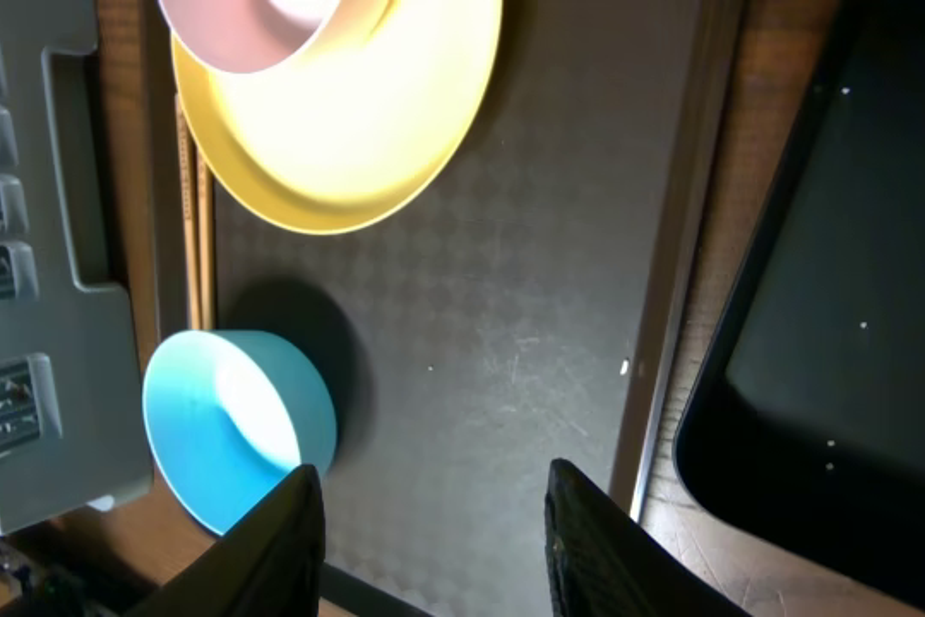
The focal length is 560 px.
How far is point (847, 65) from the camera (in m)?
0.18
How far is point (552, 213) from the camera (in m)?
0.23
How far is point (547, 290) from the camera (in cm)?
24.0
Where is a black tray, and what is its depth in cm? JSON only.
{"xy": [826, 446], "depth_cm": 20.0}
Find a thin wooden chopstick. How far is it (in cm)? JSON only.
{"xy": [185, 151], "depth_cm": 32.6}
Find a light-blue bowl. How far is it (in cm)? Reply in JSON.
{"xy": [240, 419], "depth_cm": 35.0}
